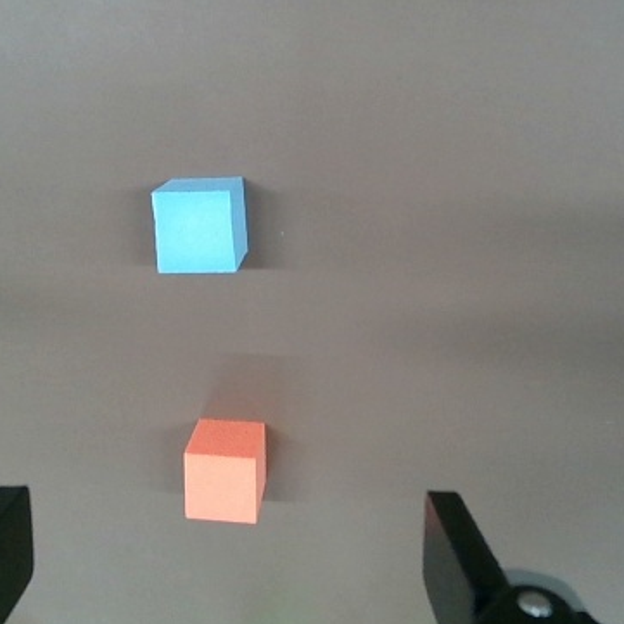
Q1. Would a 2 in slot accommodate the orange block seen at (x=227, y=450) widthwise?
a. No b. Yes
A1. a.

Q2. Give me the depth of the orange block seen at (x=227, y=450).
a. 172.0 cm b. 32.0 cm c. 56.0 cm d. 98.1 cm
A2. c.

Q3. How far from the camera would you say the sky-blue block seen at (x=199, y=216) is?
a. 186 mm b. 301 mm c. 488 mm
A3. c.

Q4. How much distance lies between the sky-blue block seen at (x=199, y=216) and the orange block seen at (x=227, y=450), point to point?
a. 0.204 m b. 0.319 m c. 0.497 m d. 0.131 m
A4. a.

